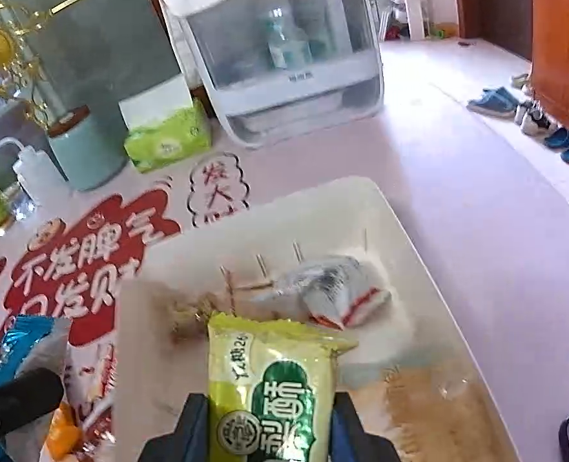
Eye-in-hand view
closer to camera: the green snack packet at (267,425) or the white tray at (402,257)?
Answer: the green snack packet
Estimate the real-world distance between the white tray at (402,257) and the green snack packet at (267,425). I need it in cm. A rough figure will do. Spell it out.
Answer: twenty-three centimetres
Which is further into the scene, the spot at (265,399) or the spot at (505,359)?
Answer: the spot at (505,359)
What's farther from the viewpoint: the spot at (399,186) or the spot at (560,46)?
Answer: the spot at (560,46)
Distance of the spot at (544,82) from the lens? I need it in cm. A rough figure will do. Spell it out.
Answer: one hundred sixty-six centimetres
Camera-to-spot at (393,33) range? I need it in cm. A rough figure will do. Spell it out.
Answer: two hundred eighty-nine centimetres
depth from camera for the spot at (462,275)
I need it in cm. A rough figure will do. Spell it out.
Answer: thirty-five centimetres
